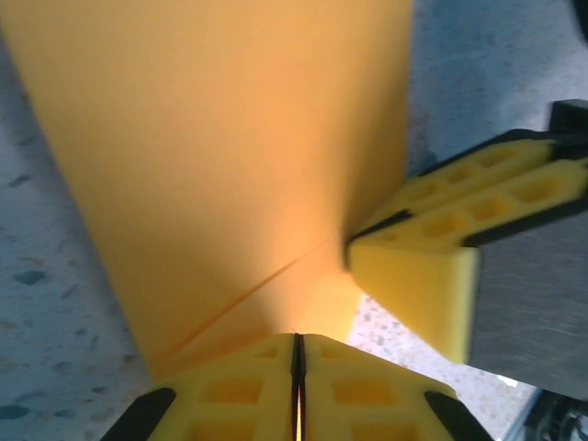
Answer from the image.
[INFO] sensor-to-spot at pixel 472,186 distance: 0.10 meters
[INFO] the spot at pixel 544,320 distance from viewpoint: 0.08 meters
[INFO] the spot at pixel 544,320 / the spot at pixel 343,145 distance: 0.07 meters
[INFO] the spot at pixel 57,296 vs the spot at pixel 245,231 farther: The spot at pixel 245,231
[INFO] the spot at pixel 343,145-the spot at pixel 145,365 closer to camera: The spot at pixel 145,365
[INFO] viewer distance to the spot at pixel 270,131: 0.09 meters
